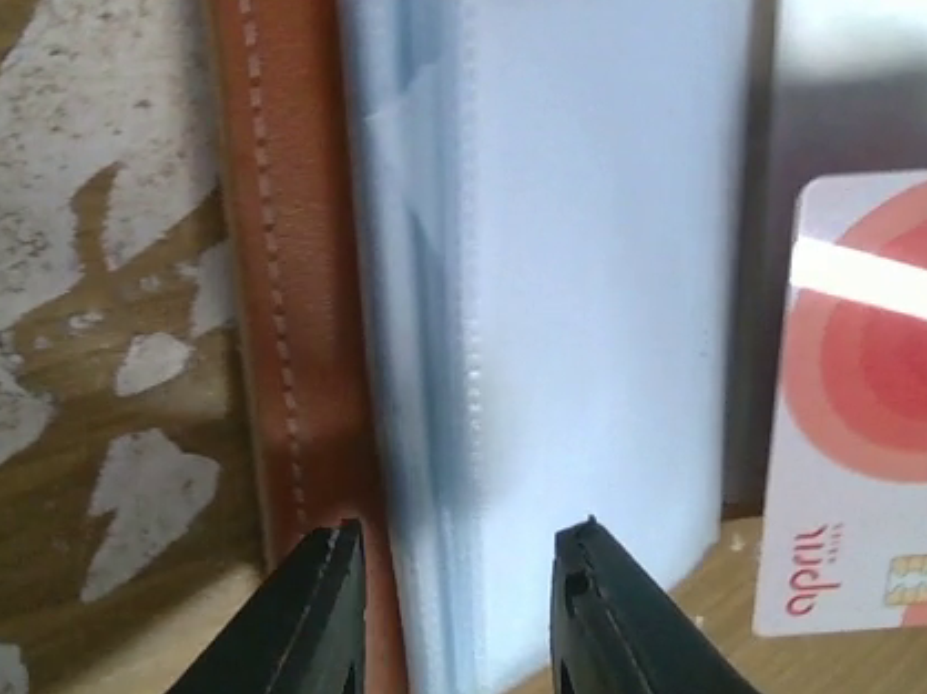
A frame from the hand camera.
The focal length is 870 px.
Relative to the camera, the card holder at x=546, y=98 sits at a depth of 9.7 cm.
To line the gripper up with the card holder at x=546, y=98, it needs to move 1.0 cm right.
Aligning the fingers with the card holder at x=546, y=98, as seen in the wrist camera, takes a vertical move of 4.7 cm up.
